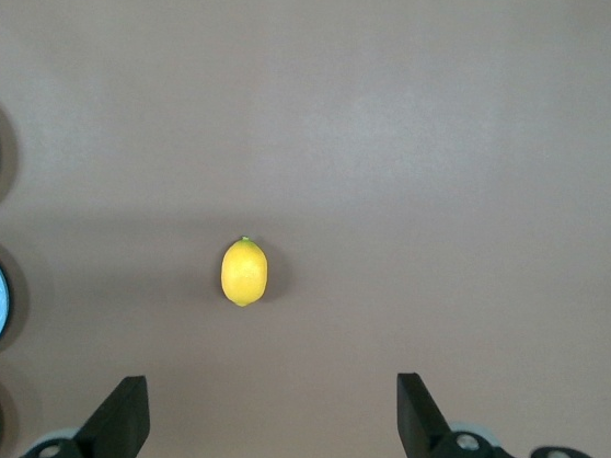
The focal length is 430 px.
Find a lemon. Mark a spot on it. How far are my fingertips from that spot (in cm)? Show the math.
Where the fingertips would meet: at (273, 380), depth ≈ 16.4 cm
Lemon: at (244, 267), depth ≈ 54.2 cm
Forward = object depth − fingertip depth = 54.2 − 16.4 = 37.8 cm
Right of the fingertips ≈ -6.2 cm
Down from the fingertips ≈ -0.7 cm
Straight-line distance = √(forward² + right² + down²) = √(37.8² + (-6.2)² + (-0.7)²) = 38.3 cm
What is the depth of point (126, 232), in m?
0.604
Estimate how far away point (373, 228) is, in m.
0.596
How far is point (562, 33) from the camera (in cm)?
55.7
